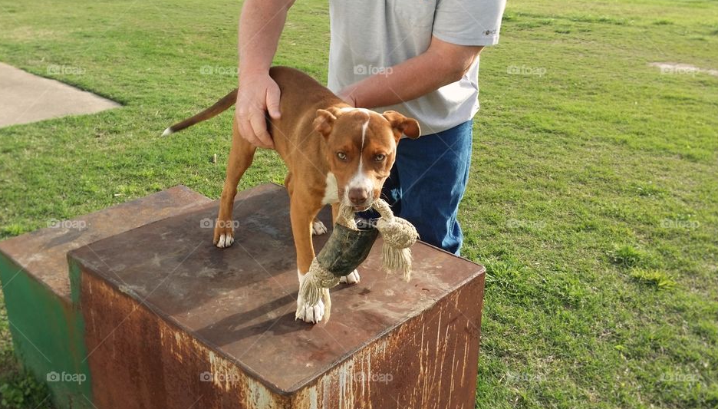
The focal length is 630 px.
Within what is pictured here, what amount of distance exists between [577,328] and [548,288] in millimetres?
471

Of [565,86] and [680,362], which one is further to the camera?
[565,86]

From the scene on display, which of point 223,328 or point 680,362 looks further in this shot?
point 680,362

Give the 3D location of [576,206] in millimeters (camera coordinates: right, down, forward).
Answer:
(2009, 14, 5866)

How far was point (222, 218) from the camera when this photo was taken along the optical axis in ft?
10.1

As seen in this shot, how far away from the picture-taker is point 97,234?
11.9ft

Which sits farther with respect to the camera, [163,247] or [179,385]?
[163,247]

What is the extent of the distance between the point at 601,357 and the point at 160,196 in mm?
2901

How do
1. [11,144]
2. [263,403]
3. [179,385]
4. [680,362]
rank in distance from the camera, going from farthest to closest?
[11,144], [680,362], [179,385], [263,403]

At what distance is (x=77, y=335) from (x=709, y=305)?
399cm

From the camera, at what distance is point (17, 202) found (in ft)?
18.2

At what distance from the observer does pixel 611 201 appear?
600 centimetres

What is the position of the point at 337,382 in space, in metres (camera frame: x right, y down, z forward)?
(-0.07, 0.61, 2.17)

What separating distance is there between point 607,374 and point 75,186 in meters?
4.79

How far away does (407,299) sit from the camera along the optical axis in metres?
2.55

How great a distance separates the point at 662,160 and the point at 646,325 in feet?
11.4

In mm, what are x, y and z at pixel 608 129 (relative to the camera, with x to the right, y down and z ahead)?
(3134, -944, 7969)

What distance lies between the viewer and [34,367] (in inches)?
138

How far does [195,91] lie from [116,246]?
20.9 ft

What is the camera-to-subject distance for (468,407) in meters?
2.96

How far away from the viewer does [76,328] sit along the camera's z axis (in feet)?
9.84

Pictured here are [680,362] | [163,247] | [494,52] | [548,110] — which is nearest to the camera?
[163,247]

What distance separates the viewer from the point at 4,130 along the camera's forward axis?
728 cm
